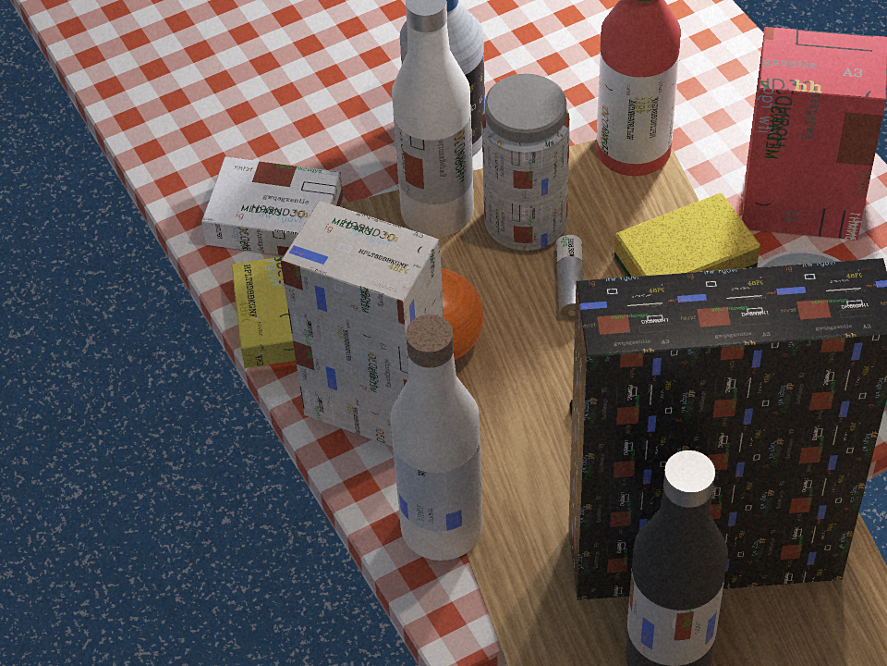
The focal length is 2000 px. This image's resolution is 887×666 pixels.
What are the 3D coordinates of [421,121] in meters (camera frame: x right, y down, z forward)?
(-0.016, -0.160, 1.519)

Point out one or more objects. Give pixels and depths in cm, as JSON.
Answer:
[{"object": "battery", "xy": [568, 273], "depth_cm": 157.1}]

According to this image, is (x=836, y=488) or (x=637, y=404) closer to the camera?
(x=637, y=404)

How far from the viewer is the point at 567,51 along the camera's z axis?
5.740 feet

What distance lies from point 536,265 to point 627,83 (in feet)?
0.53

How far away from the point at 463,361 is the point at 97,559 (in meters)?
1.10

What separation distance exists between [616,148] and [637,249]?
0.11 metres

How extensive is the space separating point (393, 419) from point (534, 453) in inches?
7.26

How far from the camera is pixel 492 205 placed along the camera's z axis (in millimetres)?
1583

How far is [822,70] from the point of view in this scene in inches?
59.07

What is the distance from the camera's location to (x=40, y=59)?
306.2cm

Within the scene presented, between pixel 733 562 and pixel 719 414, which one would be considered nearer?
pixel 719 414

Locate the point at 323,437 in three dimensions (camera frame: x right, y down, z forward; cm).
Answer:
(-9.0, 7.8, 151.2)

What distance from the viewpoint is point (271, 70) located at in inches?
68.80

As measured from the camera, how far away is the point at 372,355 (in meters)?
1.42

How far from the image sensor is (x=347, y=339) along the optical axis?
141.4 centimetres

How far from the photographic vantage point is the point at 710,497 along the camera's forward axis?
3.986ft

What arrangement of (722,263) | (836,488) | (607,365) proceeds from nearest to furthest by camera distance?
1. (607,365)
2. (836,488)
3. (722,263)
